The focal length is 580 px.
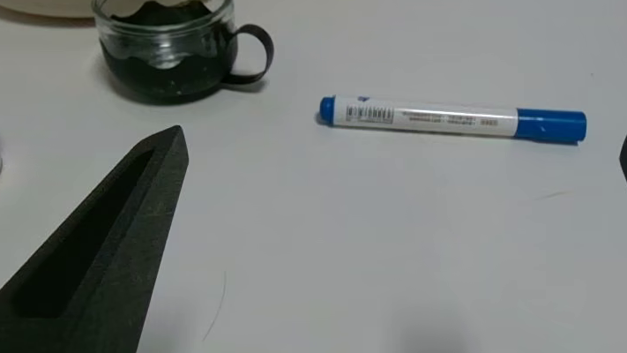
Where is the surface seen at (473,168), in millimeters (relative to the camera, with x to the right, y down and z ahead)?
(85, -5, 300)

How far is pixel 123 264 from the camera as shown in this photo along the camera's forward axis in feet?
0.31

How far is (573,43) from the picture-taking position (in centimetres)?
41.1

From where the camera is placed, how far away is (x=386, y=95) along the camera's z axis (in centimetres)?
34.9

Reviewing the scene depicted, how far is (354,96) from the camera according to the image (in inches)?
13.69

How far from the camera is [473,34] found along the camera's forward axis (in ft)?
1.36

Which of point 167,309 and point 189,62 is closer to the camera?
point 167,309

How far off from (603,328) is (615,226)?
0.212 feet

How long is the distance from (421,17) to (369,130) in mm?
154

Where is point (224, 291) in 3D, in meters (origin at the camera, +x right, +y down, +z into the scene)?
(-0.036, 0.047, 0.236)

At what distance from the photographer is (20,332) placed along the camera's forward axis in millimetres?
77

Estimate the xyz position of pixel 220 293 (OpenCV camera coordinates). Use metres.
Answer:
(-0.037, 0.047, 0.235)

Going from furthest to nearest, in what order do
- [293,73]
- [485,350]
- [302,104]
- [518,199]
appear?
[293,73]
[302,104]
[518,199]
[485,350]

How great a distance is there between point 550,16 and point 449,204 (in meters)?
0.25

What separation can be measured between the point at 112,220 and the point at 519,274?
0.641 ft

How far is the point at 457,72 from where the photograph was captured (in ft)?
1.22

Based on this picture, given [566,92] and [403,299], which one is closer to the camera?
[403,299]

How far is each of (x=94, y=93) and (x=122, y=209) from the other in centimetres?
26.3

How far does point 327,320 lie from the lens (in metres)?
0.23

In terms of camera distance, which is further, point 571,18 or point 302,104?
point 571,18

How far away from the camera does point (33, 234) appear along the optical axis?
25.8 centimetres

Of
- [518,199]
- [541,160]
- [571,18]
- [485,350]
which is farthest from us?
[571,18]

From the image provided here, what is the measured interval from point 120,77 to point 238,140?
0.258 ft
